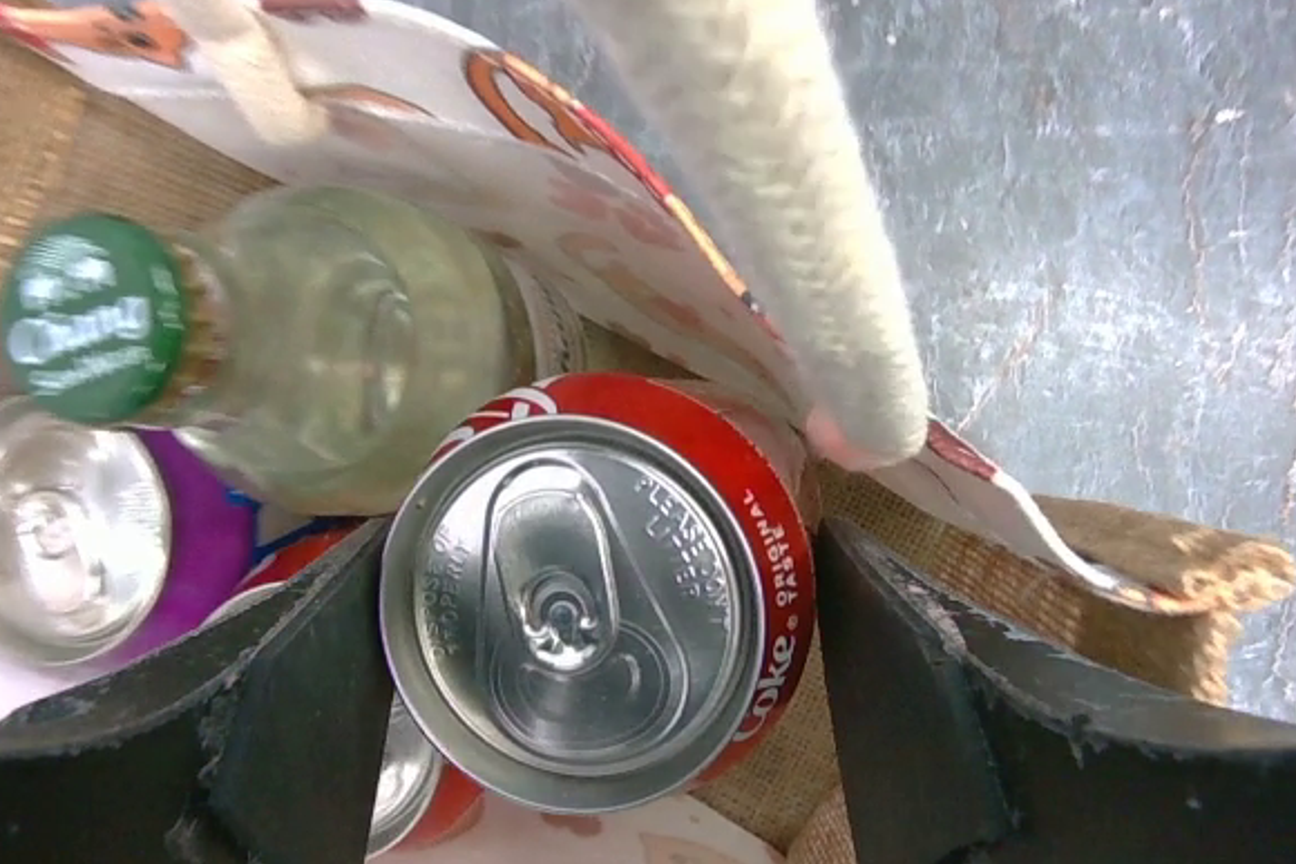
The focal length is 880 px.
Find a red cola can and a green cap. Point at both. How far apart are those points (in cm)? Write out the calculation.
Red cola can: pixel (597, 565), depth ≈ 11.6 cm
Green cap: pixel (90, 300), depth ≈ 10.5 cm
Gap across the image ≈ 7.0 cm
Depth gap = 11.6 − 10.5 = 1.1 cm
Total distance = √(gap across the image² + depth gap²) = √(7.0² + 1.1²) = 7.1 cm
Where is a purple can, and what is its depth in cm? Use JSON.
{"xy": [86, 545], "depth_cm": 16.8}
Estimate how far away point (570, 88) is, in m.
0.27
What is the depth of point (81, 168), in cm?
16.3
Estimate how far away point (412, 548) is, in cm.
12.1
